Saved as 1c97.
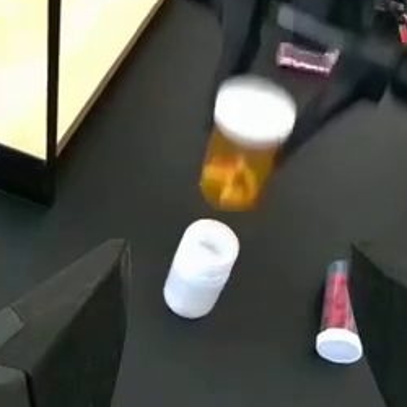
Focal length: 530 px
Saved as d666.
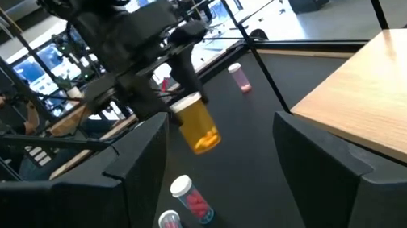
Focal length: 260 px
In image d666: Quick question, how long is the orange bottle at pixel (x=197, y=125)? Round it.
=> 3 inches
